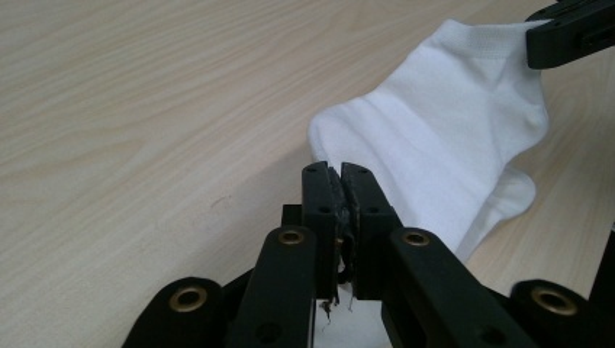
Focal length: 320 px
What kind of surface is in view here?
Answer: A light wood-grain surface
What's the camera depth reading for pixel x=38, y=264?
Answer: The depth is 13.9cm.
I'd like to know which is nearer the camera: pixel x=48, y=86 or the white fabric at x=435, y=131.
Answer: The white fabric at x=435, y=131 is closer to the camera.
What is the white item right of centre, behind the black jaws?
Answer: It is a white sock.
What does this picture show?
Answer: A black gripper is in front of a white sock on a light wood-grain surface, with another black gripper tip touching the sock at the upper right.
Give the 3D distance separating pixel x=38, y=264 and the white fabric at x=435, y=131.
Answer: 19.9cm
